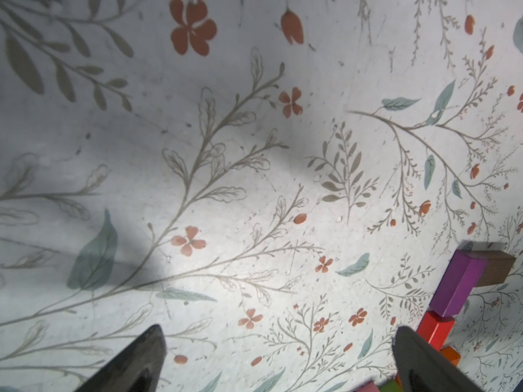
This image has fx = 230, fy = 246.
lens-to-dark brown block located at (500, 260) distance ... 22.1 centimetres.
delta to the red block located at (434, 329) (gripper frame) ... Right: 14.4 centimetres, down: 10.7 centimetres, forward: 8.4 centimetres.
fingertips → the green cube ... 22.4 centimetres.
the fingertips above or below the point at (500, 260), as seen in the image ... Below.
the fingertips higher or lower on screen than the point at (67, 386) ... Higher.
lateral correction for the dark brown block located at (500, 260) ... Right.
